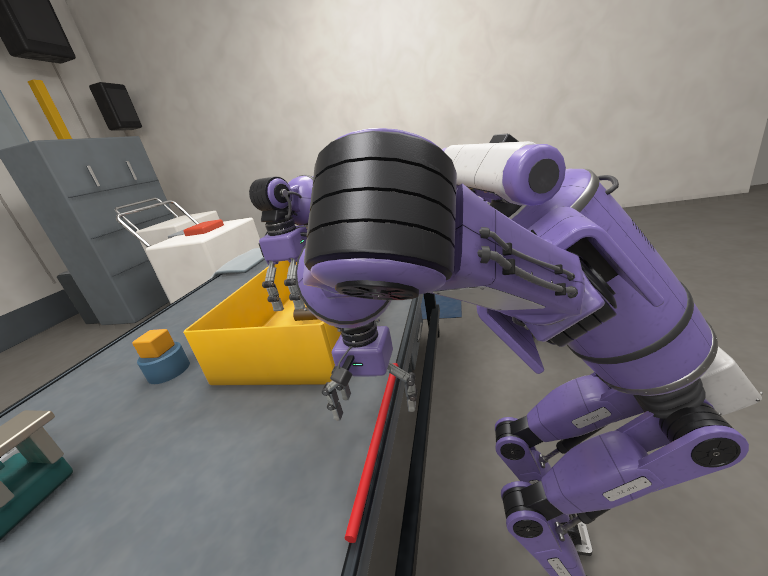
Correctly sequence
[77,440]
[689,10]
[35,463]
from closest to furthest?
1. [35,463]
2. [77,440]
3. [689,10]

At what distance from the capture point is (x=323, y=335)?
785 mm

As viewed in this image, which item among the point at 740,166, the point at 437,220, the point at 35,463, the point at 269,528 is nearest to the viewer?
the point at 437,220

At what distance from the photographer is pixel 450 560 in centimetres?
114.9

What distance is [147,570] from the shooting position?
523mm

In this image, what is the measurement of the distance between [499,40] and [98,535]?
190.41 inches

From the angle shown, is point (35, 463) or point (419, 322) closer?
point (35, 463)

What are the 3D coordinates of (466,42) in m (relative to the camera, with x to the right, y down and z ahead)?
(0.937, -2.787, 3.811)

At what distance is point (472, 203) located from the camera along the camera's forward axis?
239mm

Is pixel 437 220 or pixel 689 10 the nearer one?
pixel 437 220

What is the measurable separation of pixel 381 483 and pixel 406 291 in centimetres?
53.7

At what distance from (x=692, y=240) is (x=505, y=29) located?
289.6cm

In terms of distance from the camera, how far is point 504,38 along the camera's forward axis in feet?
12.238

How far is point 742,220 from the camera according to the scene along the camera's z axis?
3.248 metres

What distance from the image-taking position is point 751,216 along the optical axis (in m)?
3.296

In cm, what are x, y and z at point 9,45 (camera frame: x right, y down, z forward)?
(-403.4, -261.2, 361.6)

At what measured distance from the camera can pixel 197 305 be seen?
1536mm

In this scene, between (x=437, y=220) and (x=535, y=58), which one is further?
(x=535, y=58)

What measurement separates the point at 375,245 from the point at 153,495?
2.524ft

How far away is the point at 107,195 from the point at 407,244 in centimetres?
444.4

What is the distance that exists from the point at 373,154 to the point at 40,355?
4.686 m

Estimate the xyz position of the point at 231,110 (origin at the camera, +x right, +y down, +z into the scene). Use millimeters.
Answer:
(-2109, -2454, 4642)

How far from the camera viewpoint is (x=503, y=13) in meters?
3.639
